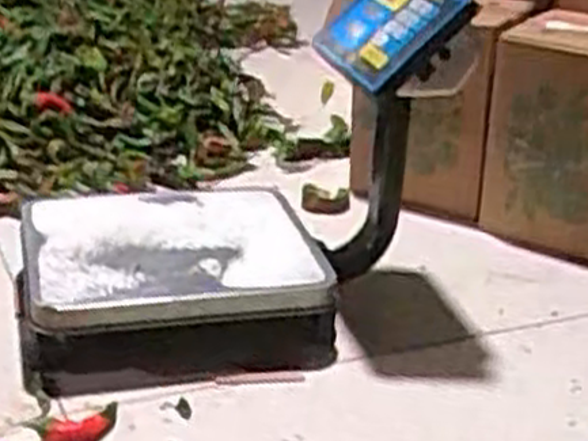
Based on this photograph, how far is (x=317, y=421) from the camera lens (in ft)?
3.564

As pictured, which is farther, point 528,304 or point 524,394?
point 528,304

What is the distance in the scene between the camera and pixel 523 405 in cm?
113.0

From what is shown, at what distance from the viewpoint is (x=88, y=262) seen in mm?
1216

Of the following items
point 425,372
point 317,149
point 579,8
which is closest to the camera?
point 425,372

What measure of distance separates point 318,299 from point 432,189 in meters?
0.414

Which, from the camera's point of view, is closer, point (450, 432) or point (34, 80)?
point (450, 432)

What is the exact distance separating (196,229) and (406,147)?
32.6 centimetres

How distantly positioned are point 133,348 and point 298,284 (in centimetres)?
19.3

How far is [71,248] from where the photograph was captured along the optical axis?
1251mm

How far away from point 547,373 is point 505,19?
1.763 feet

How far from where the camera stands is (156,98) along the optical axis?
1857 mm

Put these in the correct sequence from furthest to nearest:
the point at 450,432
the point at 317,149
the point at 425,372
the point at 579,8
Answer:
the point at 317,149
the point at 579,8
the point at 425,372
the point at 450,432

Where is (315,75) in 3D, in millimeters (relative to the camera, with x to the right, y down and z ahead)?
(43, -289, 2119)

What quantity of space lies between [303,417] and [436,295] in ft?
1.054

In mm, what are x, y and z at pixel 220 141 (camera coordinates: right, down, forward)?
(-123, -132, 1784)

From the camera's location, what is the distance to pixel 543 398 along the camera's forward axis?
114.0 centimetres

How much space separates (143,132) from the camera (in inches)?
69.12

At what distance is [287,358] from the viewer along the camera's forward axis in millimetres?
1193

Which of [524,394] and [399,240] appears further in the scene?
[399,240]

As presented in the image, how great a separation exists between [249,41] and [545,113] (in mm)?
1097

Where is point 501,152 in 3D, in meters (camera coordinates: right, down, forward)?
(0.280, -0.092, 1.446)

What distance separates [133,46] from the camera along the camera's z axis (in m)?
2.044
